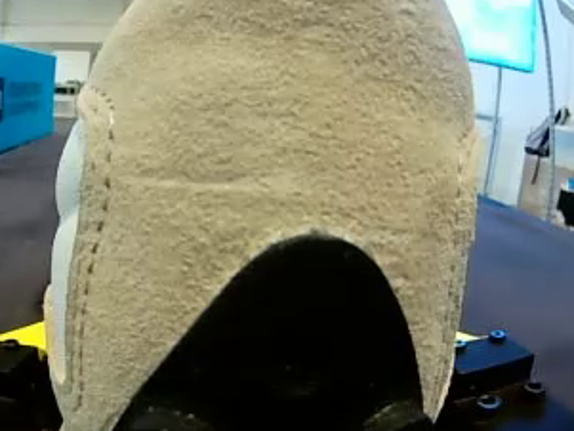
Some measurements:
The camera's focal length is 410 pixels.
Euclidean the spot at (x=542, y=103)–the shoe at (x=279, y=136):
343 cm.
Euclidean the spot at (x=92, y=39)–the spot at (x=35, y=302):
660 cm.
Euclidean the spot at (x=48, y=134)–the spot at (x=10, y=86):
18 cm.
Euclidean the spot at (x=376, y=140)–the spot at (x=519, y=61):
222 cm.
